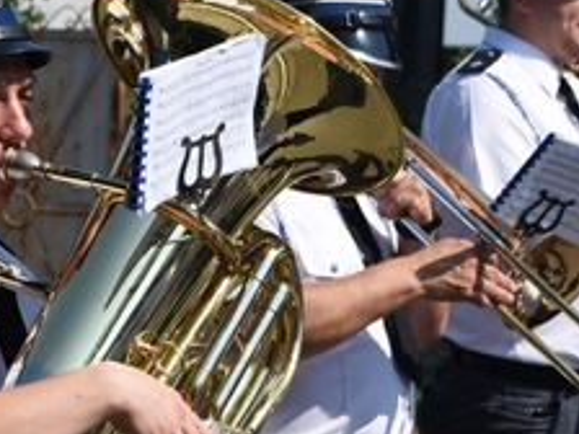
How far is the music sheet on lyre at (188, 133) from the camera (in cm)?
257.8
